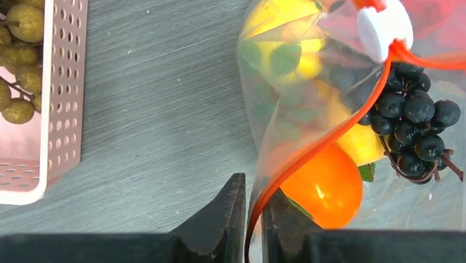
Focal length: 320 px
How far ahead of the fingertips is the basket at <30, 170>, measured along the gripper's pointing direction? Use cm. 8.2
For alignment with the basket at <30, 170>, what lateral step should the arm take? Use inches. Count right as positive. -8.0
